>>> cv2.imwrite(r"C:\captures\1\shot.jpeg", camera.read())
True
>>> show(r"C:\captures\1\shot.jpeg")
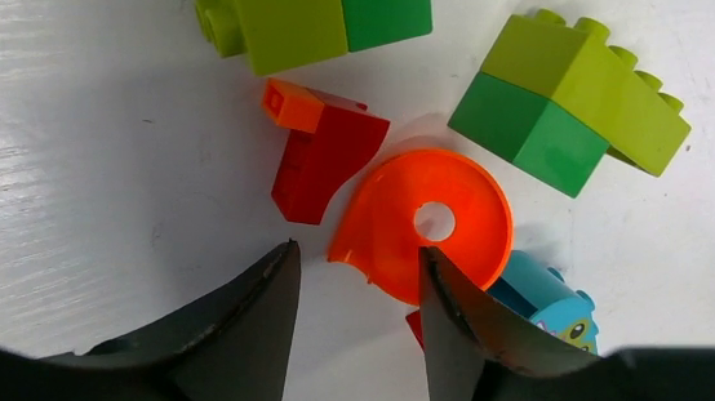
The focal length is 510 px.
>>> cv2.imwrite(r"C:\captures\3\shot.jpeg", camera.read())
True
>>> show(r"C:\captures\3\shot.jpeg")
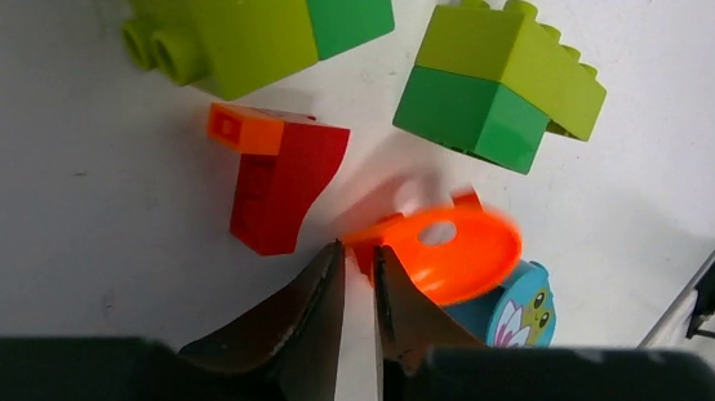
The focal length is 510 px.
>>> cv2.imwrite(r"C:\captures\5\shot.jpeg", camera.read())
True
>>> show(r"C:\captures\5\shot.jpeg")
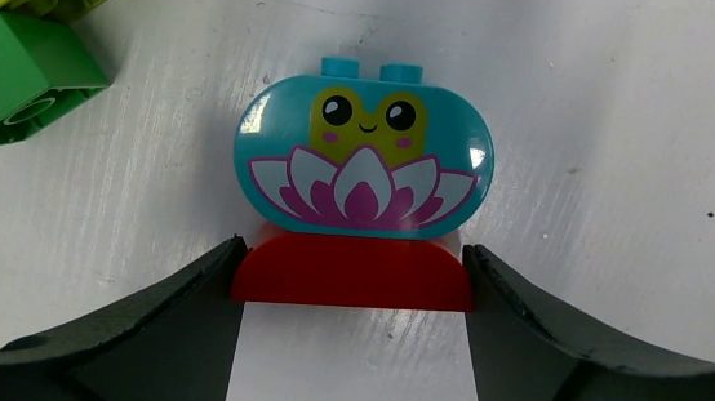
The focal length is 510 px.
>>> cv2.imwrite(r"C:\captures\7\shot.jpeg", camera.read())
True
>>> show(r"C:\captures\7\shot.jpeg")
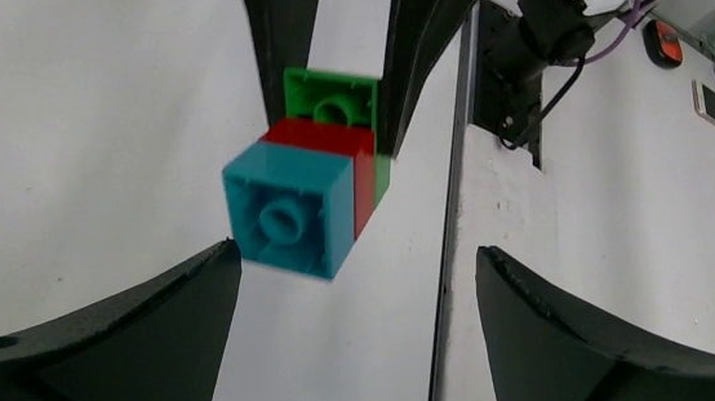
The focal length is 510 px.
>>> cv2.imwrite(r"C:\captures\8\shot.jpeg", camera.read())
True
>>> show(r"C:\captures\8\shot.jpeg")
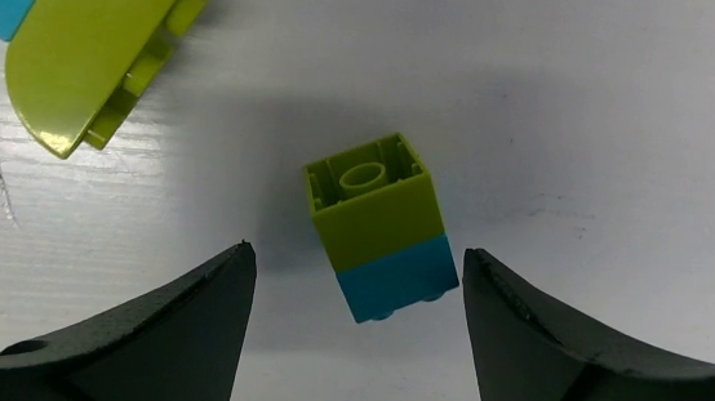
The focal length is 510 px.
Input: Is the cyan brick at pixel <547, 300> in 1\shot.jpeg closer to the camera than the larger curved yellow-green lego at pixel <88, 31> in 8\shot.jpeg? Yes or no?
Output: no
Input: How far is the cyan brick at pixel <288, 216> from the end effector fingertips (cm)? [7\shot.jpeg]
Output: 2.4 centimeters
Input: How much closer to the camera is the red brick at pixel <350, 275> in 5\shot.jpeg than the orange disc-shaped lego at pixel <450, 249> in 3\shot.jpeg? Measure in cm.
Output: 3.6 centimeters
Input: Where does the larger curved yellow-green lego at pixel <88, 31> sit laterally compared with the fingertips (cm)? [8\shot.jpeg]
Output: 5.0 centimeters left
